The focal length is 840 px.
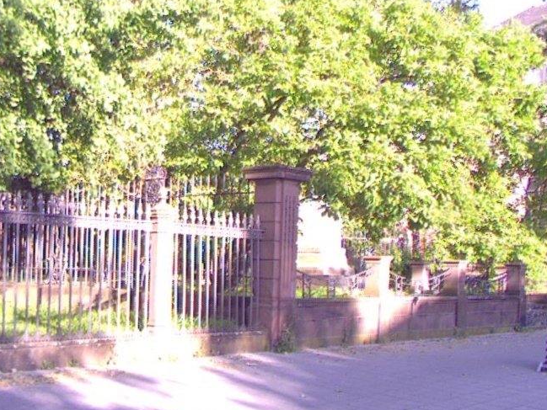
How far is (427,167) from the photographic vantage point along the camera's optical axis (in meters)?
13.7

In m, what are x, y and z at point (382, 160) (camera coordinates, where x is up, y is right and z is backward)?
(0.63, 1.58, -13.77)

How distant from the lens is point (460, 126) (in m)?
14.5

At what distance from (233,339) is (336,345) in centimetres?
221

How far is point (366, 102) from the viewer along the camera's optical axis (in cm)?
1418

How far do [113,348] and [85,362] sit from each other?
53 cm

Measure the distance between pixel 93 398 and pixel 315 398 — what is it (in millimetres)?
2517

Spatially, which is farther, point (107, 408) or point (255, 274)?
point (255, 274)

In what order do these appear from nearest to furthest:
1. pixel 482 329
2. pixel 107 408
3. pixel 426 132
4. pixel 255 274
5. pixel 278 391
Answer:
pixel 107 408
pixel 278 391
pixel 255 274
pixel 426 132
pixel 482 329

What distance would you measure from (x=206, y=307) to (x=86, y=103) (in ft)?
13.9

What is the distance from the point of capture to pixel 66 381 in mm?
8503

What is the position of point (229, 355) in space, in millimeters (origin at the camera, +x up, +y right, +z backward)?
(-1990, -593, -11573)

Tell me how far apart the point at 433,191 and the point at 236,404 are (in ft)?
20.1

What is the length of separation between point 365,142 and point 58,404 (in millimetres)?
7921

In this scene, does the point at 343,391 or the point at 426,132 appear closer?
the point at 343,391

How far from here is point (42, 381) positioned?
8379mm

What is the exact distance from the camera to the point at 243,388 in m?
9.27

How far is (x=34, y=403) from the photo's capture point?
7265 millimetres

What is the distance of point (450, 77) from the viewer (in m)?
14.9

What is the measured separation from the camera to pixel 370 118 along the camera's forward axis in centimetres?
1401

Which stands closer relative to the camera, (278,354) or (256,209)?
(278,354)

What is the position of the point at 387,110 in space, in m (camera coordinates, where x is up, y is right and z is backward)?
(1.42, 1.71, -14.34)

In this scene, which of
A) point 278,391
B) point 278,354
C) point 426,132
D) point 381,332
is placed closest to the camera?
point 278,391
